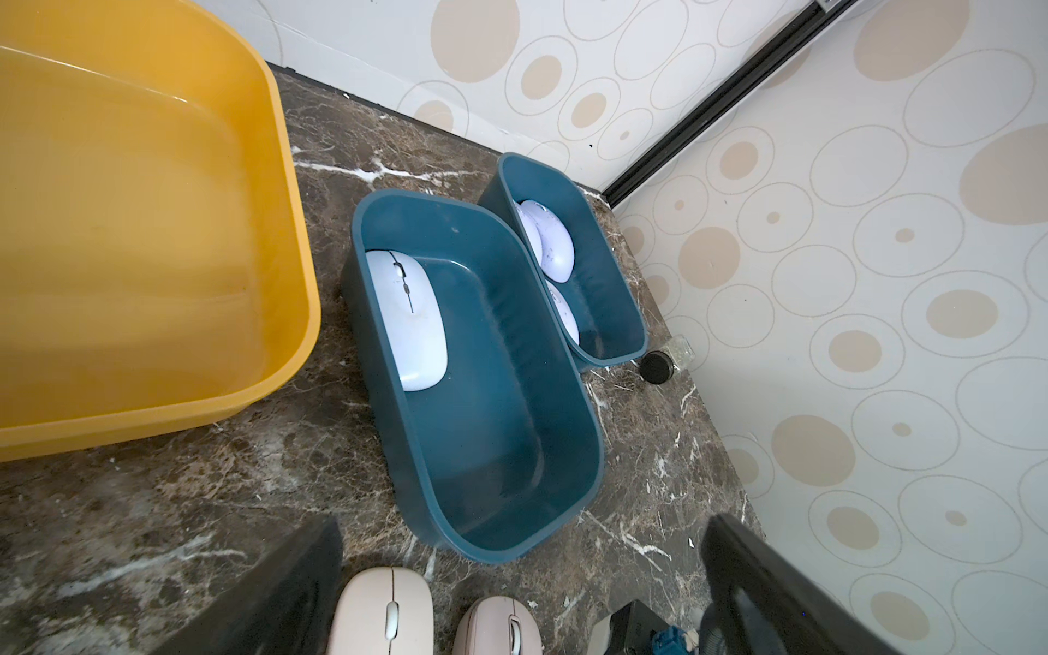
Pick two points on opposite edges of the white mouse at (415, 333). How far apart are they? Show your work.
Actual span ≈ 10.7 cm
Edges: (392, 251), (431, 385)
Span in pixels = √((431 − 392)² + (385 − 251)²) = 140 px
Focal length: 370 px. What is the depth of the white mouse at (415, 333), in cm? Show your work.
Depth = focal length × actual span ÷ span in pixels = 370 × 10.7 ÷ 140 = 28.3 cm
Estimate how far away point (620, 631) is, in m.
0.202
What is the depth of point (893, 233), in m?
0.500
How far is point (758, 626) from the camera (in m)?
0.078
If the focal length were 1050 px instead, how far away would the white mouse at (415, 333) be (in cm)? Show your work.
Depth = focal length × actual span ÷ span in pixels = 1050 × 10.7 ÷ 140 = 80.2 cm
